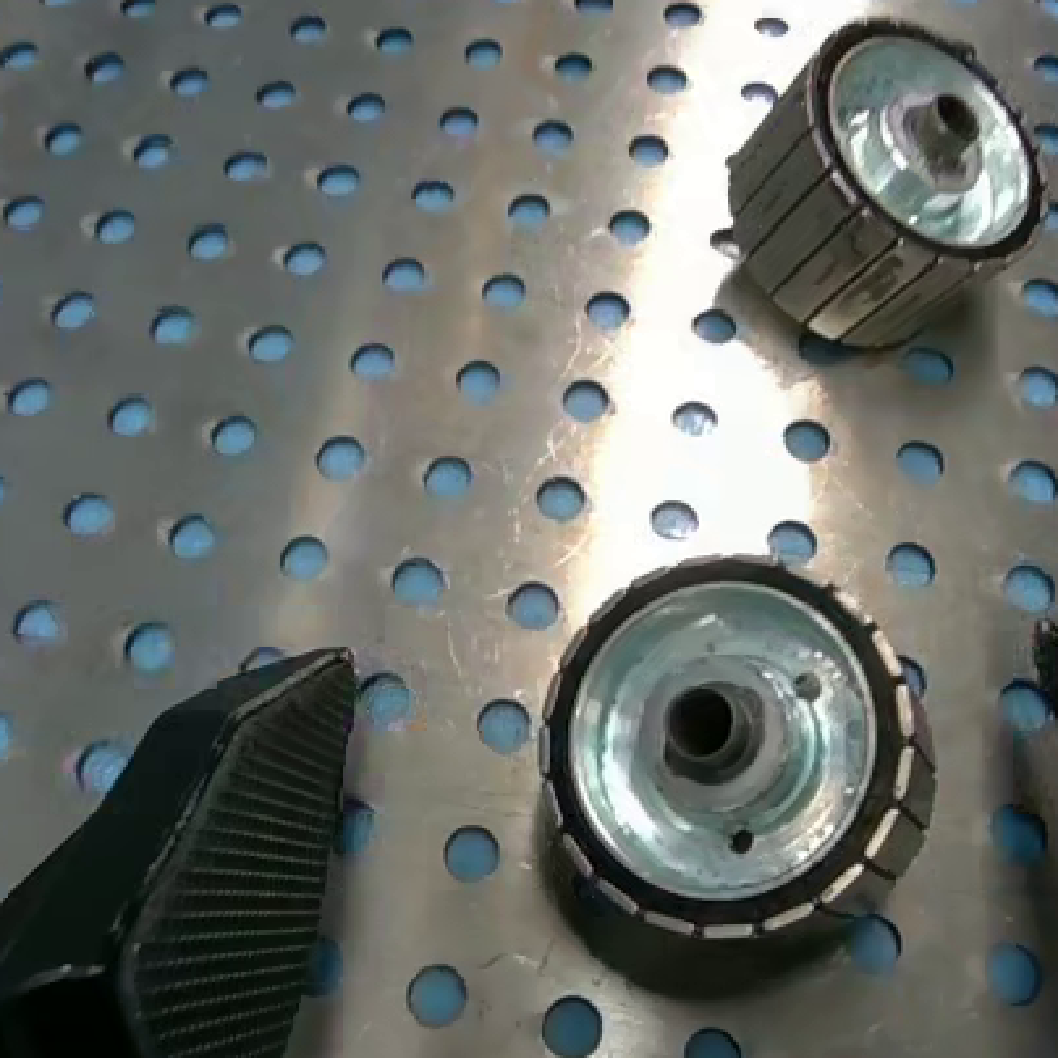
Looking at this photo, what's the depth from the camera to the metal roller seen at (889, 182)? 12.5 centimetres
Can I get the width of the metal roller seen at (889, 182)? 3.9 centimetres
